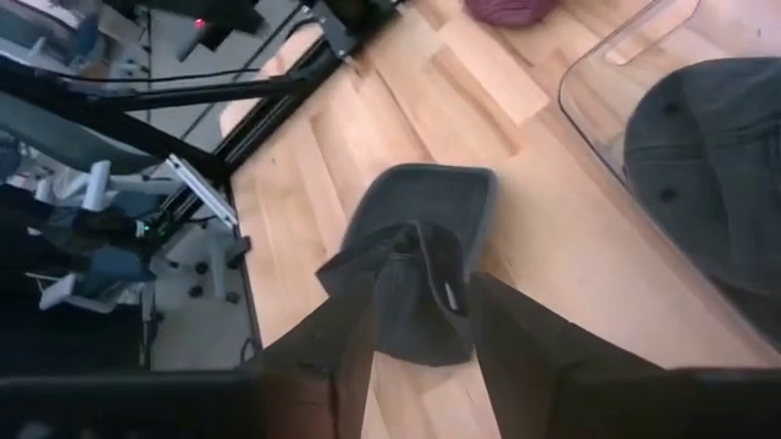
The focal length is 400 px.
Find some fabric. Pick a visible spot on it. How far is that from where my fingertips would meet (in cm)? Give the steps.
Where the fingertips would meet: pixel (425, 290), depth ≈ 10.9 cm
Fabric: pixel (408, 254), depth ≈ 40.3 cm
Forward = object depth - fingertip depth = 40.3 - 10.9 = 29.4 cm
Right of the fingertips ≈ 1.1 cm
Down from the fingertips ≈ 1.3 cm
Straight-line distance = √(forward² + right² + down²) = √(29.4² + 1.1² + 1.3²) = 29.4 cm
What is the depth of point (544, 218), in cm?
37.4
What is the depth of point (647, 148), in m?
0.235
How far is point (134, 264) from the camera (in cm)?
161.2
